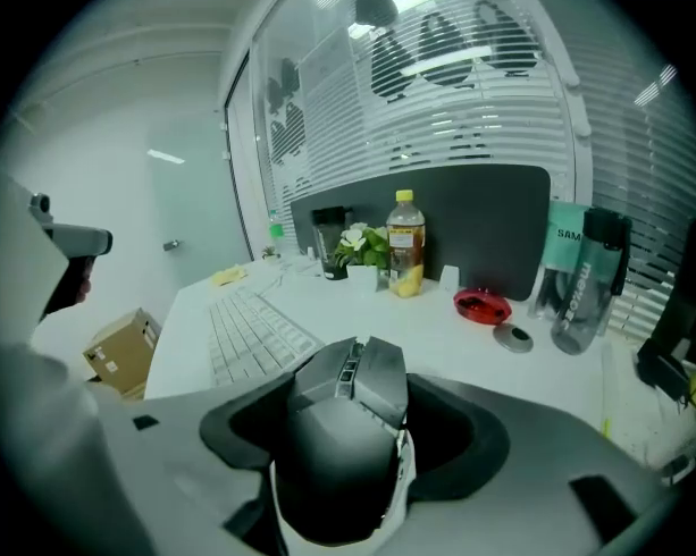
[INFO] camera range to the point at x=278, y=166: 0.803 m
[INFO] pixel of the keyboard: x=250, y=329
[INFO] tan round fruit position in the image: Not in this picture
